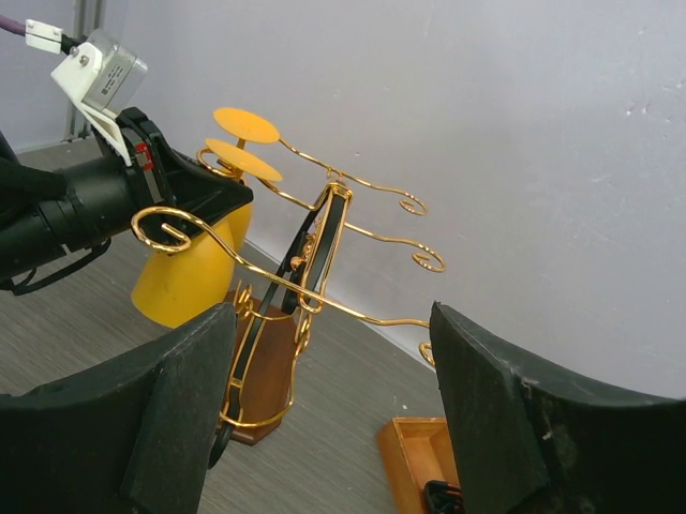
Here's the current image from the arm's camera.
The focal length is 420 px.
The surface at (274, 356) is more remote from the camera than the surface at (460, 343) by 45.5 centimeters.
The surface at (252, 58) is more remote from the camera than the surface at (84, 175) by 33.1 centimeters.
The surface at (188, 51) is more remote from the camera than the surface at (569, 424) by 58.9 centimeters.
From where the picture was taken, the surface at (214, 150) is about 37.0 centimeters away.
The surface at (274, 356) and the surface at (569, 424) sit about 53.0 centimeters from each other.
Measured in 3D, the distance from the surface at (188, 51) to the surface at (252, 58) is 11.5 centimeters.
